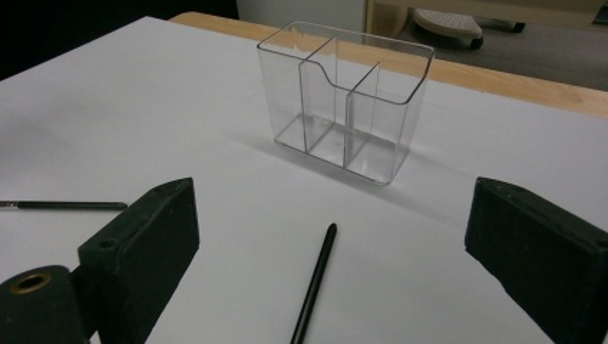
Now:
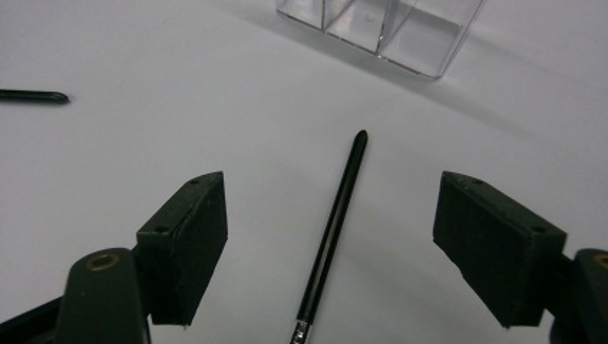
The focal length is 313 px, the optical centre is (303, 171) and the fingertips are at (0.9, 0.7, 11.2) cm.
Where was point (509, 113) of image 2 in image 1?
[440, 207]
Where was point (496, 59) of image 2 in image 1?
[430, 168]
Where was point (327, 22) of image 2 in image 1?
[309, 147]
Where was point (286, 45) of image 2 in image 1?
[280, 164]
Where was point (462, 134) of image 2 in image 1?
[406, 223]
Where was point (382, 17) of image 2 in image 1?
[345, 144]
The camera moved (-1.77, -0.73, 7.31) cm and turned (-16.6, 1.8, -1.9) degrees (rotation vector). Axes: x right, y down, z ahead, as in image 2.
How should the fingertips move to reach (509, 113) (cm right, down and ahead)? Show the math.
Same point in image 1: (440, 207)
Lens distortion: small
Without the rotation = (440, 207) rotated by (16.6, -1.8, 1.9) degrees = (430, 120)
Shift in x = 430 − 509 = -79 px
Pixels from centre = 430 − 303 = 127 px
Depth = (focal length × move right − pixels from centre × move ahead) / shift = (313 × (-1.77) − 127 × 7.31) / (-79) = (-554.01 − 928.37) / (-79) = -1482.38 / (-79) = 18.8 cm
Right of the camera ≈ 12.6 cm
Down from the camera ≈ -3.5 cm
From the fingertips = (right, down, depth) − fingertips = (12.6, -3.5, 18.8) − (0.9, 0.7, 11.2) = (11.7, -4.2, 7.6) cm
Would closing now pinch that exact spot? no
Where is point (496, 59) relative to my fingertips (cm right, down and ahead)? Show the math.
Same point in image 1: (430, 168)
Lens distortion: small
Without the rotation = (430, 168) rotated by (16.6, -1.8, 1.9) degrees = (426, 79)
Shift in x = 426 − 496 = -70 px
Pixels from centre = 426 − 303 = 123 px
Depth = (focal length × move right − pixels from centre × move ahead) / shift = (313 × (-1.77) − 123 × 7.31) / (-70) = (-554.01 − 899.13) / (-70) = -1453.14 / (-70) = 20.8 cm
Right of the camera ≈ 13.1 cm
Down from the camera ≈ -7.5 cm
From the fingertips = (right, down, depth) − fingertips = (13.1, -7.5, 20.8) − (0.9, 0.7, 11.2) = (12.2, -8.2, 9.6) cm
Would closing now pinch that exact spot? no
